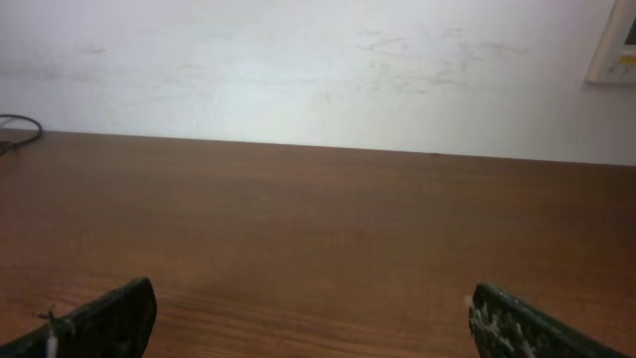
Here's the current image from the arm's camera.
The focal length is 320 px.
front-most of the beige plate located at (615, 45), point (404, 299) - Point (404, 299).
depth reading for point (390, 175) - 52.9 centimetres.
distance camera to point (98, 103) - 67.5 centimetres.
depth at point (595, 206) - 44.8 centimetres.
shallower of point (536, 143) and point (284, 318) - Point (284, 318).
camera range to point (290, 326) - 28.4 centimetres.
